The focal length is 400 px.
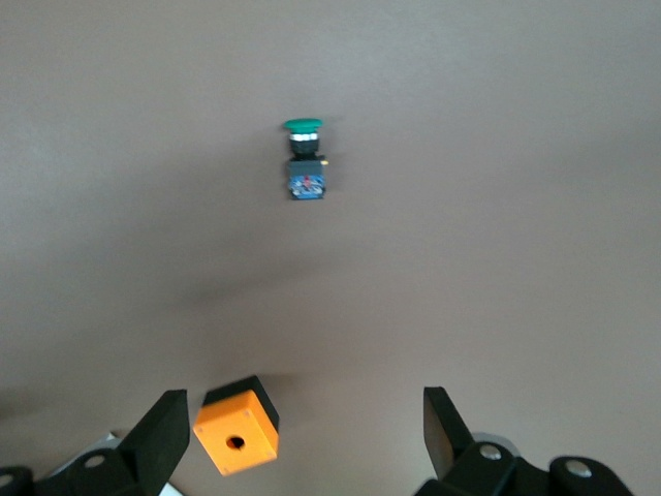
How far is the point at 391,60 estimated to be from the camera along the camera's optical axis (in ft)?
1.286

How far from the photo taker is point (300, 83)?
0.396 m

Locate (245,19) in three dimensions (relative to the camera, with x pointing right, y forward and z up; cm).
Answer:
(-8.3, 37.5, 21.8)

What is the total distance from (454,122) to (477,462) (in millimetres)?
375

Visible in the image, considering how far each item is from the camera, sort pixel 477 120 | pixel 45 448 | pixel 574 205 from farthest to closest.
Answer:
pixel 45 448, pixel 574 205, pixel 477 120

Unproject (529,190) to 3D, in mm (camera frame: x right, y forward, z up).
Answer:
(218, 442, 66)

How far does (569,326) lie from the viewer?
0.502 metres

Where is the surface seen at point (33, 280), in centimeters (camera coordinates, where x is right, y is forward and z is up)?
(-34.3, 45.3, -3.5)

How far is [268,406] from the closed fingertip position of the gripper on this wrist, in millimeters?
374

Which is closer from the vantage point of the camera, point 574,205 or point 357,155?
point 357,155

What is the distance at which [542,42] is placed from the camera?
1.285ft

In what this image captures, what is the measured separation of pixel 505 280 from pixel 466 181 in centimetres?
13.4

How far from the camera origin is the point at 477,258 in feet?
1.530

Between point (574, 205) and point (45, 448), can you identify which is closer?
point (574, 205)

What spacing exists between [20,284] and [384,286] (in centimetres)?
42.0

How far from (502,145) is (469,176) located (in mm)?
46

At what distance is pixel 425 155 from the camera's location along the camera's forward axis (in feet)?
1.392

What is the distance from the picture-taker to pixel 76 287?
0.458m

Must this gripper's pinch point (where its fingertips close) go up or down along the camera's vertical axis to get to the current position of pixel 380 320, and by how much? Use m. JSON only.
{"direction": "down", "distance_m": 0.027}

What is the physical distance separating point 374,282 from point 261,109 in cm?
22.8

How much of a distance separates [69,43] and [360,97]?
282mm

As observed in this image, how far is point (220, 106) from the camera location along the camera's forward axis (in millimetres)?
400

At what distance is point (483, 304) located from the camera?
48.7 cm

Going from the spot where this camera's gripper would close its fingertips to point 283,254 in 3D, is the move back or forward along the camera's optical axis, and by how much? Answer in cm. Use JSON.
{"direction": "forward", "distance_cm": 29.2}

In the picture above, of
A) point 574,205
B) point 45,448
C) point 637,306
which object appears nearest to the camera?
point 574,205

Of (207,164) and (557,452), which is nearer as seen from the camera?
(207,164)

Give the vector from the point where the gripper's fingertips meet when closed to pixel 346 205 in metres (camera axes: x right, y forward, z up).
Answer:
(0.026, 0.275, 0.109)
